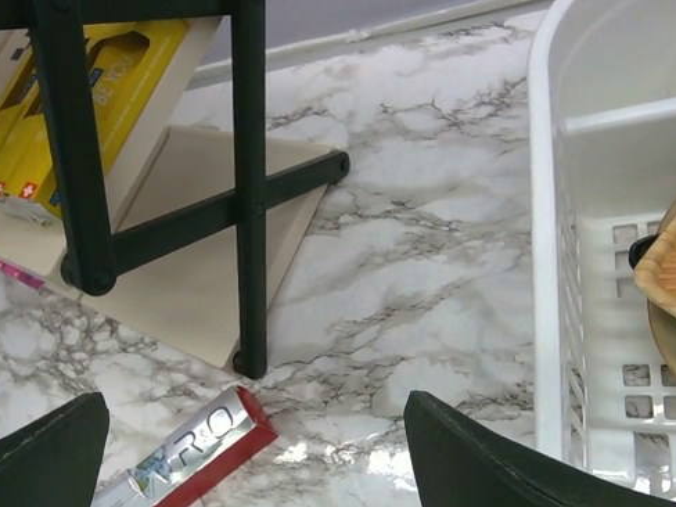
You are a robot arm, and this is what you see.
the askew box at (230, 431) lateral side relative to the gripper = left
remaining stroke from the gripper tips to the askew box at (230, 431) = 153 millimeters
